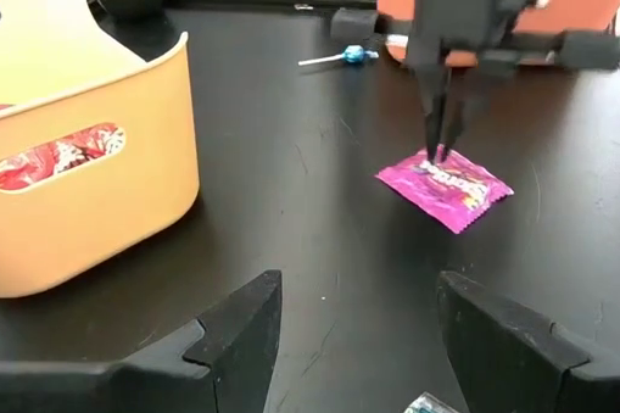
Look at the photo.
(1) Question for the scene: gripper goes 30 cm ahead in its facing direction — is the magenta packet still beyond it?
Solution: no
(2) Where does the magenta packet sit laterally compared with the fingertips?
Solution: right 8.9 cm
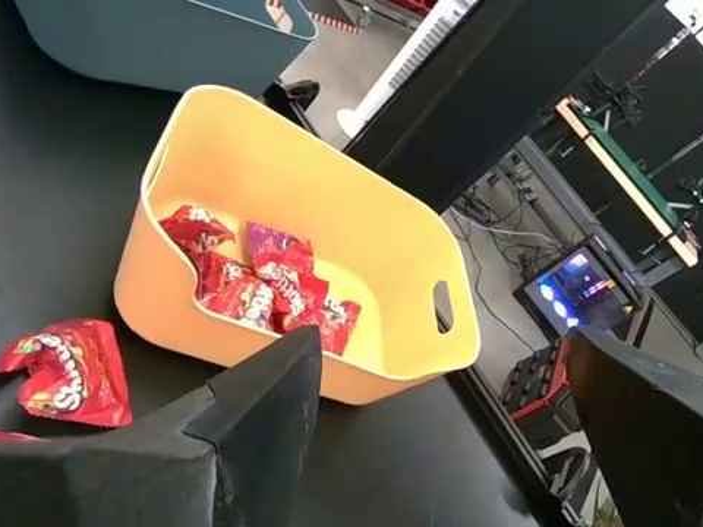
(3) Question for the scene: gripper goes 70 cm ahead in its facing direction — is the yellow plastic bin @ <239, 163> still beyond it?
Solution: no
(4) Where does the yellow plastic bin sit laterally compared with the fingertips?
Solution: left 15.1 cm
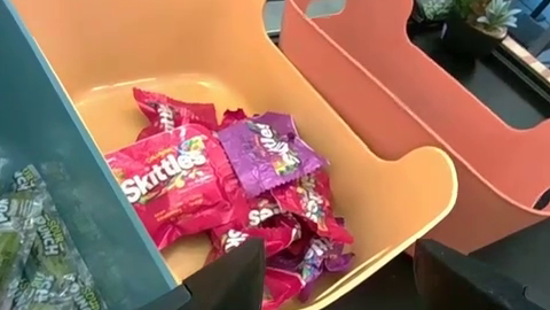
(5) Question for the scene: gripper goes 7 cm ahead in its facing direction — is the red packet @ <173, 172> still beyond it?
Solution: yes
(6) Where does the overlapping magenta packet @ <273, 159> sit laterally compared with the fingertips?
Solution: left 3.4 cm
